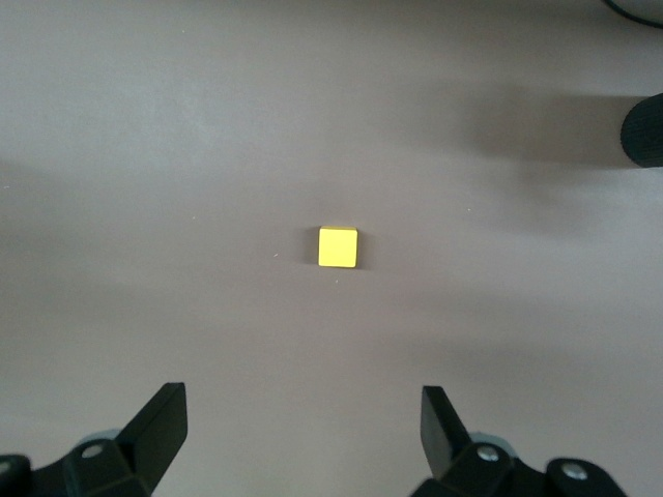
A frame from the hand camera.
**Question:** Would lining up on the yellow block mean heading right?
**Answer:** Yep.

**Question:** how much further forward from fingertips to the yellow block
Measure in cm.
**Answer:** Approximately 37.5 cm.

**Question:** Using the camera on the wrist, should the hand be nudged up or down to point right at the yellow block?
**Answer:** I'd say up.

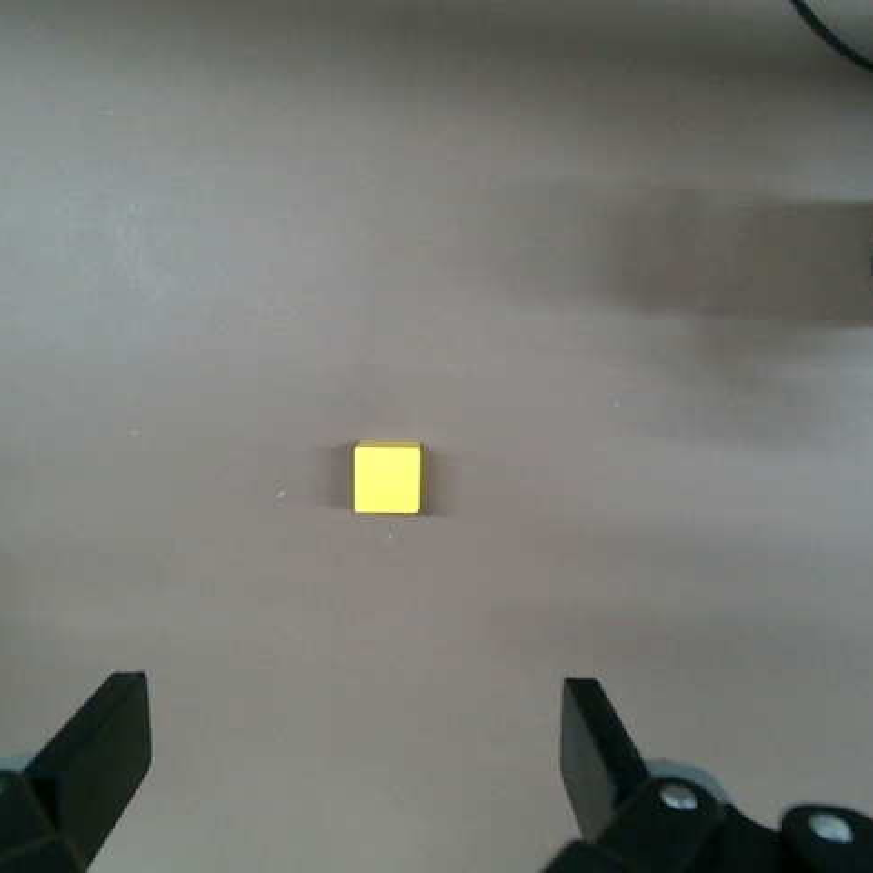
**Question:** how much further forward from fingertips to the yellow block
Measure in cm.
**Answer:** Approximately 37.0 cm.

